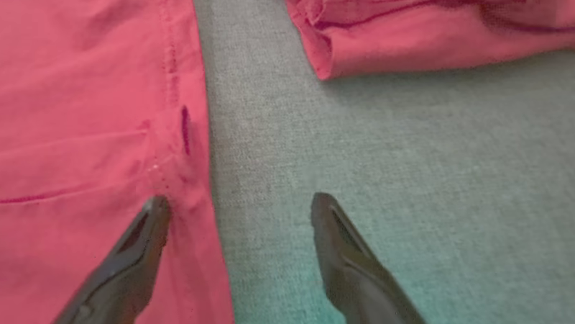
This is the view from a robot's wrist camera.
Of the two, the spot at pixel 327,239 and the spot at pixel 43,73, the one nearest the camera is the spot at pixel 327,239.
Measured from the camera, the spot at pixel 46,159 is 4.5 in away.
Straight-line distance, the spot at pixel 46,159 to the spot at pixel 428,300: 5.3 in.
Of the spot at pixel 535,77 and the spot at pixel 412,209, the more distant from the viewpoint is the spot at pixel 535,77.
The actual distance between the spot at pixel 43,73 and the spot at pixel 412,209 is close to 6.2 in.
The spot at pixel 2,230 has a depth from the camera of 3.9 in.
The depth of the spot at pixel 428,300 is 4.5 in.
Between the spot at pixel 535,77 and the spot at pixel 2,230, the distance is 8.7 in.
